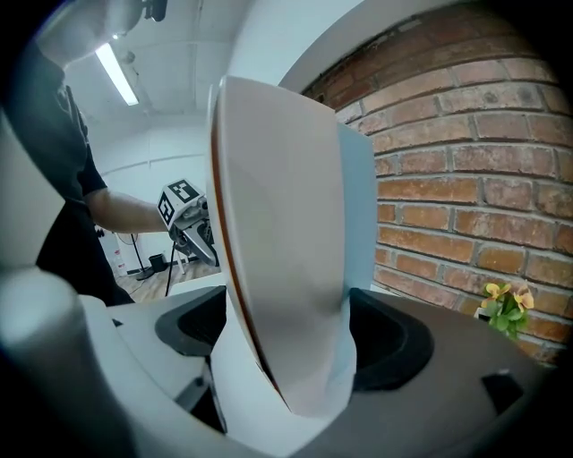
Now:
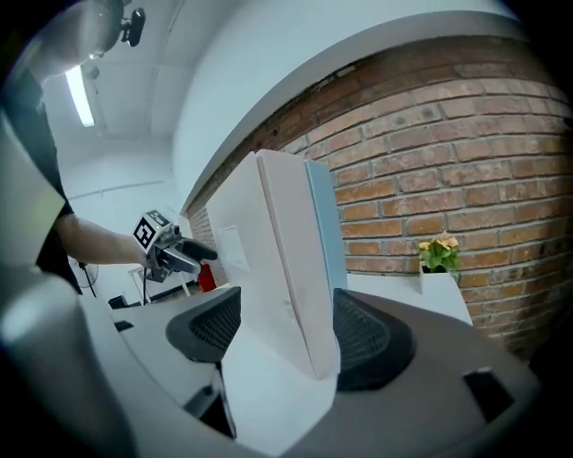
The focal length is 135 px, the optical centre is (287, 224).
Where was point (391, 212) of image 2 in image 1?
[465, 228]
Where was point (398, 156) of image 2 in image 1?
[487, 149]
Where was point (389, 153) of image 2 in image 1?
[476, 141]
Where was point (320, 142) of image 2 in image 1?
[379, 111]
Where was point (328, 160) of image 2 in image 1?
[389, 136]
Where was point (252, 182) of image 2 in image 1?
moved
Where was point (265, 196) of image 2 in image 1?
moved
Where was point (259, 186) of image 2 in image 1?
moved
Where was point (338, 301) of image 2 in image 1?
on the gripper
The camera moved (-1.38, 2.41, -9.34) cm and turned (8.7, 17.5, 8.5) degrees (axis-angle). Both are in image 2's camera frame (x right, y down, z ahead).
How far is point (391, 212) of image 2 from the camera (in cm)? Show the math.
Match in image 1: (465, 228)
Lens distortion: too large to triangulate
Estimated depth: about 33.0 cm
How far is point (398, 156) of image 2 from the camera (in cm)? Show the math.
Match in image 1: (487, 149)
Lens distortion: too large to triangulate
Estimated depth: about 28.5 cm
